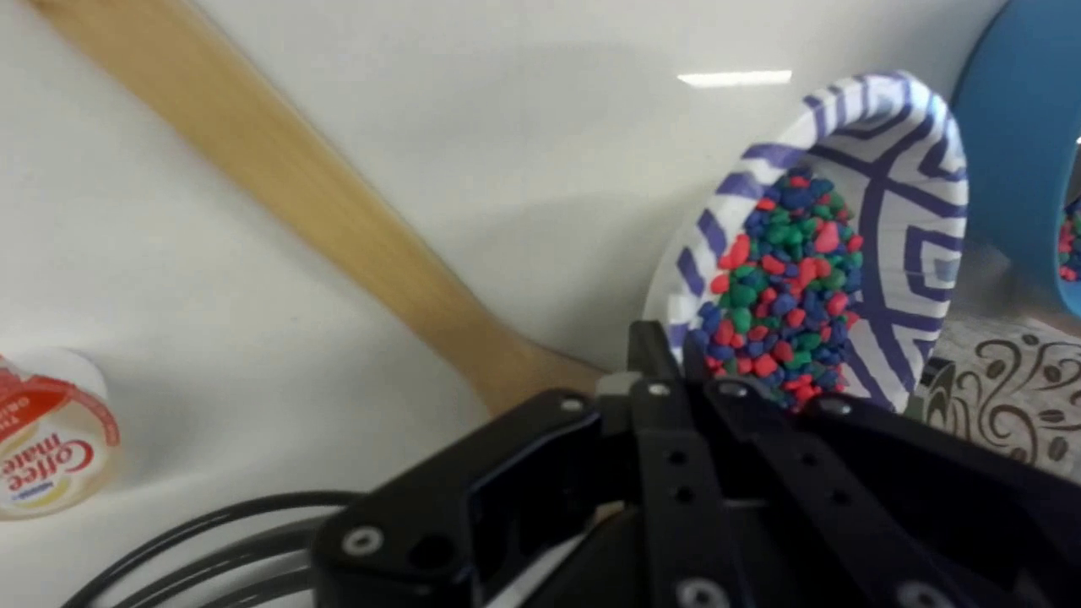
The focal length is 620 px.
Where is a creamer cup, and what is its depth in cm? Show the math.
Position in the image: (56, 447)
Edge pixels: (60, 350), (60, 510)
Size in the image = 510 - 350 = 160 px
Real size ≈ 4.0 cm
Depth = focal length * real size / size in the image = 620 * 4.0 / 160 = 15.5 cm
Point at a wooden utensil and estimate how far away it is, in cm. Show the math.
Position in the image: (295, 186)
Edge pixels: (283, 223), (342, 156)
Size in the image = sqrt((342 - 283)^2 + (223 - 156)^2) = 89 px
Real size ≈ 2.4 cm
Depth = focal length * real size / size in the image = 620 * 2.4 / 89 = 16.7 cm
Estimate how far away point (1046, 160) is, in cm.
23.2
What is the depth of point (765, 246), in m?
0.209
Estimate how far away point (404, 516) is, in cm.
9.0
